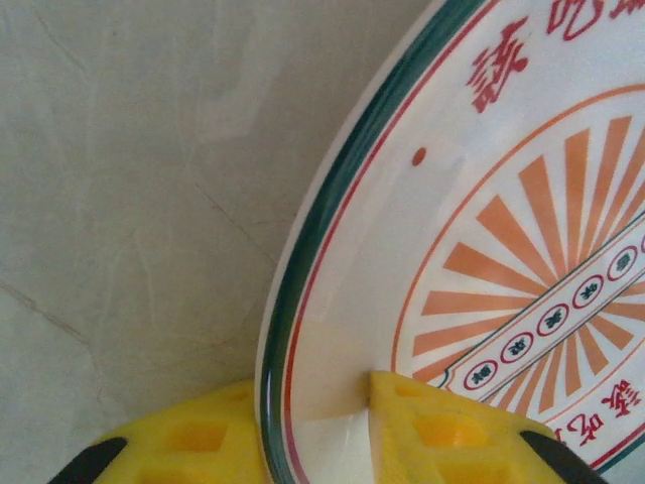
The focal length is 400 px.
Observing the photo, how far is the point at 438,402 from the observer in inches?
2.87

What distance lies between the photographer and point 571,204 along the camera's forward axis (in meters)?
0.091

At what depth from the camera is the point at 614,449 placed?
0.151 m

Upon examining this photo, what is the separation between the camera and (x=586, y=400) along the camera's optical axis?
141 mm

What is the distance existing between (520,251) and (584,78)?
0.124 feet

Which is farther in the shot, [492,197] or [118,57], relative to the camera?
[492,197]

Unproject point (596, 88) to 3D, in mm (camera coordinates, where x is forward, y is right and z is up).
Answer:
(77, 55, 30)

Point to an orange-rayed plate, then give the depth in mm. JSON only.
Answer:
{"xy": [524, 232], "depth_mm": 89}

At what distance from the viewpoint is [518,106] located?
0.229ft

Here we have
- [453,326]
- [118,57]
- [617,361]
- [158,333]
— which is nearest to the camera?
[118,57]

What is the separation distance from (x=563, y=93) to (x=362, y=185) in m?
0.048

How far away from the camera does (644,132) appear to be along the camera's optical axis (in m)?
0.089

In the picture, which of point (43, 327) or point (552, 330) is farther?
point (552, 330)

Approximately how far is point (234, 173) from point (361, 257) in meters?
0.025

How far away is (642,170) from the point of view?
0.096 metres

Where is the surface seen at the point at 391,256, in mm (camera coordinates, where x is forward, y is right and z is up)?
(73, 14, -2)

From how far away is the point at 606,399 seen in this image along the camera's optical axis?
5.63 inches

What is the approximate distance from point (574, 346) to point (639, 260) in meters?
0.031
